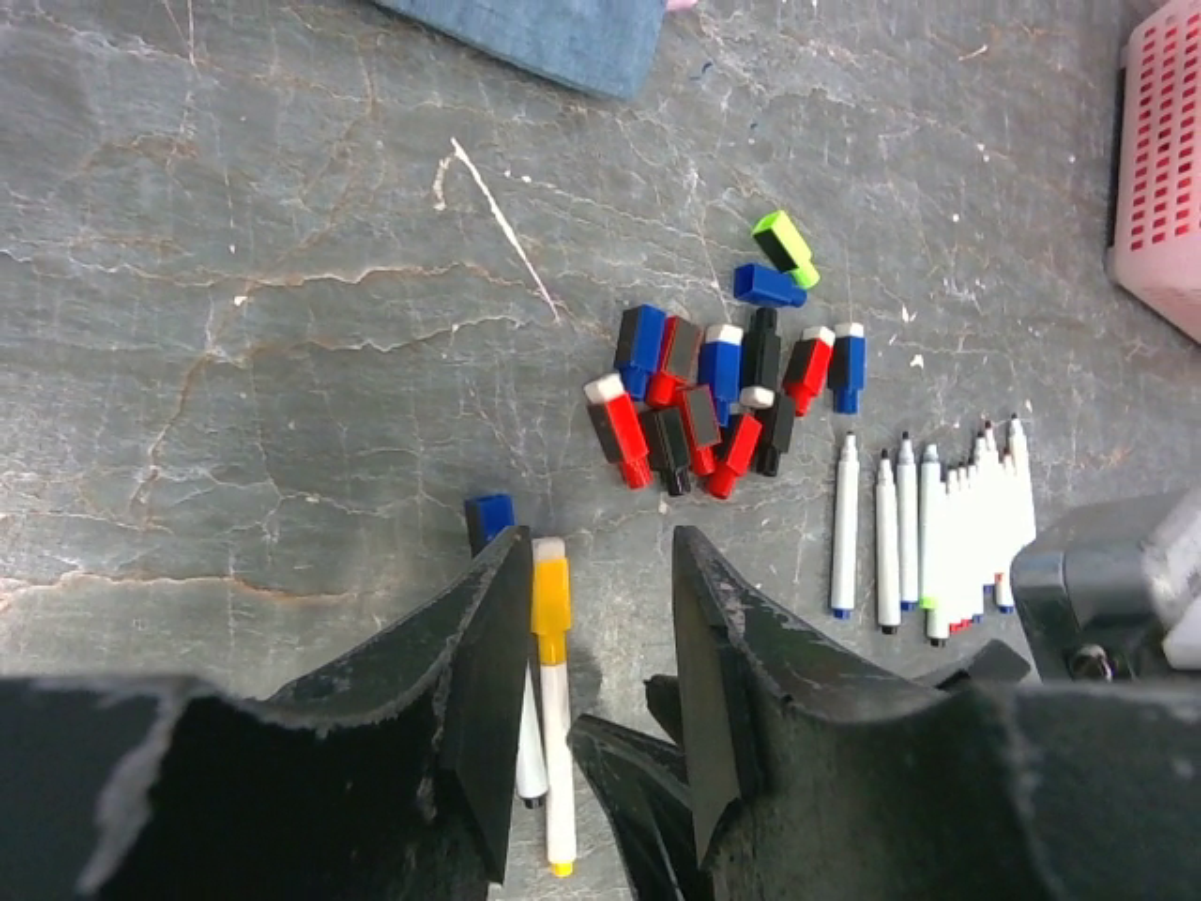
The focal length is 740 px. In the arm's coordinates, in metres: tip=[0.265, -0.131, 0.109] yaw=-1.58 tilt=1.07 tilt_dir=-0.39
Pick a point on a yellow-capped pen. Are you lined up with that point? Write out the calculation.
Yellow-capped pen: at (552, 577)
Going straight down, the gripper lands at: (428, 531)
Error right in the image ≈ 0.038 m
Error up in the image ≈ -0.016 m
Image right, in the arm's axes = (cos(yaw), sin(yaw)) = (cos(-1.58), sin(-1.58)) = (-0.009, -1.000)
Image up, in the arm's axes = (-sin(yaw), cos(yaw)) = (1.000, -0.009)
Move = error right × image right + error up × image up = 0.038 × (-0.009, -1.000) + (-0.016) × (1.000, -0.009) = (-0.016, -0.038) m
New position = tip + move = (0.265, -0.131) + (-0.016, -0.038) = (0.249, -0.169) m
Length of the move = √((-0.016)² + (-0.038)²) = 0.041 m
Lined up (within 0.02 m)? 0.041 ≥ 0.02, so no
